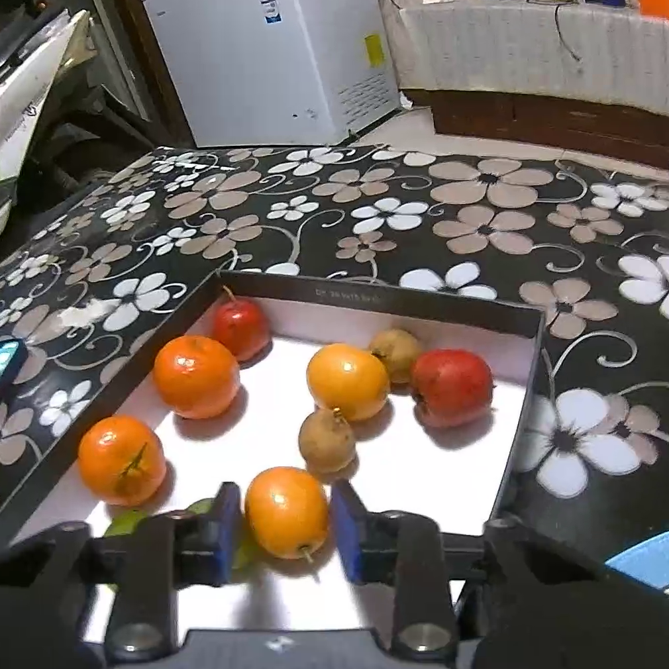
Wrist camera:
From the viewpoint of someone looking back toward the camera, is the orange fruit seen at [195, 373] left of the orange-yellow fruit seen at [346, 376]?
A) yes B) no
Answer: B)
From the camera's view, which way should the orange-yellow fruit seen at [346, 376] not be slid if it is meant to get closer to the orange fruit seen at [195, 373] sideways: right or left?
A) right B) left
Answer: A)
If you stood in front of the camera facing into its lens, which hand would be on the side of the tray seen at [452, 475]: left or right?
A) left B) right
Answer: A)
